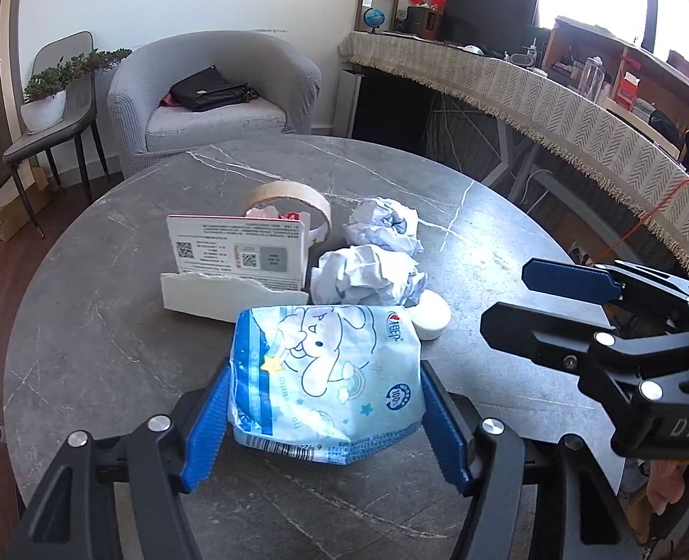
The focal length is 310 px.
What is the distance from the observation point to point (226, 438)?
0.111m

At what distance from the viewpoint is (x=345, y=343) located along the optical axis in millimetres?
122

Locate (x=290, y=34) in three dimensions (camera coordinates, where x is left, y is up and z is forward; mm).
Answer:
(246, 1230, 1149)

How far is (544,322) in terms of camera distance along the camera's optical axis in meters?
0.088

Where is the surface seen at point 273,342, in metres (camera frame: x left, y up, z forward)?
(0.028, -0.024, 0.116)

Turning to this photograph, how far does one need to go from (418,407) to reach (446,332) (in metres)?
0.076

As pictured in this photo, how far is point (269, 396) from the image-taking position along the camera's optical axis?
10.4cm

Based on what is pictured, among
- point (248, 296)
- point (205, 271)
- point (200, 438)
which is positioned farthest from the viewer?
point (205, 271)

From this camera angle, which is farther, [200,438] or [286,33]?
[286,33]

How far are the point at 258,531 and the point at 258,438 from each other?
4.3 cm

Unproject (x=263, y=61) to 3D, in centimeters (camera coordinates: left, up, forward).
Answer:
(30.3, 86.3, 95.1)

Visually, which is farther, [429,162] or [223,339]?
[429,162]

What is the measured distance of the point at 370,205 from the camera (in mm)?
182

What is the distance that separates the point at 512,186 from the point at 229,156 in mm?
1130

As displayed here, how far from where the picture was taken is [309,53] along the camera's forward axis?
4.154 ft

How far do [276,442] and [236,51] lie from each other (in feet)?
4.707

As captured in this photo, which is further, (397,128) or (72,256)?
(397,128)

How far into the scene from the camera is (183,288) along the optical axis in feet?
0.438

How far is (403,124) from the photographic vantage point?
1.488 m

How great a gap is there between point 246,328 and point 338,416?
1.94 inches

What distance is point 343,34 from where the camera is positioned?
1241 mm

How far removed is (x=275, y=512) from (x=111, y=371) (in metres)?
0.105

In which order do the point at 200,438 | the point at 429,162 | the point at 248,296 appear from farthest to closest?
the point at 429,162, the point at 248,296, the point at 200,438
